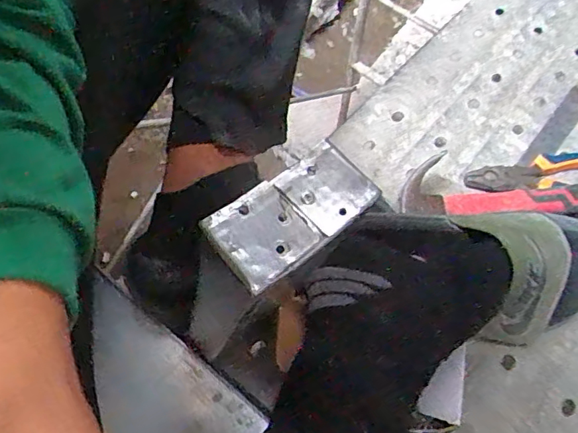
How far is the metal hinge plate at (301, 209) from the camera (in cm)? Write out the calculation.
Opposite edges: (224, 262), (359, 170)
True size ≈ 6.7 cm
Size in pixels = sqrt((359 - 224)^2 + (262 - 170)^2) = 163 px
Focal length ≈ 520 px
Depth = focal length * true size / size in pixels = 520 * 6.7 / 163 = 21.4 cm
